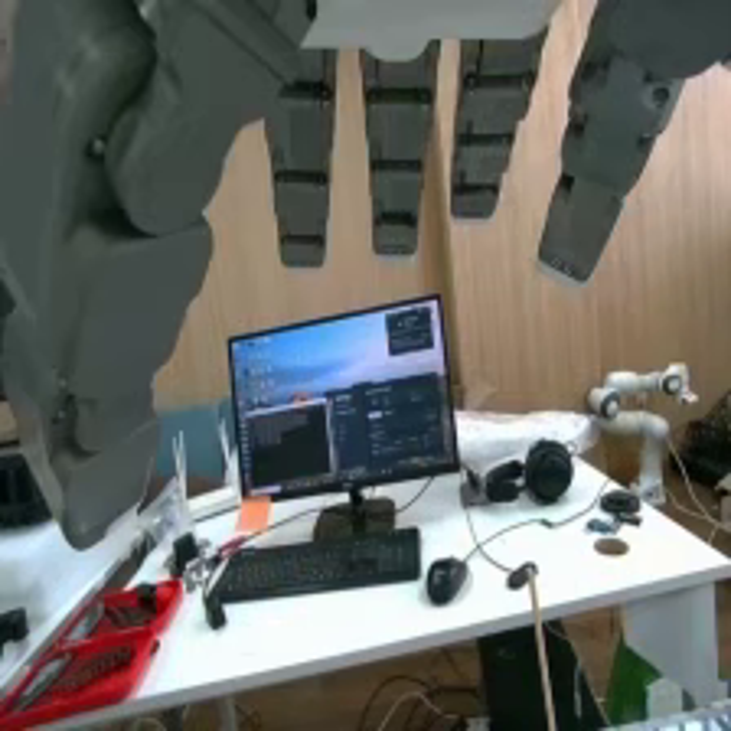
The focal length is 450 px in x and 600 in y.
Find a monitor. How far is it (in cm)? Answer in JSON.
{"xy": [350, 403], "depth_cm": 108.1}
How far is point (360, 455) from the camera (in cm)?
107.5
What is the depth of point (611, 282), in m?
2.699
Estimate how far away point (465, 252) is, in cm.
256.3
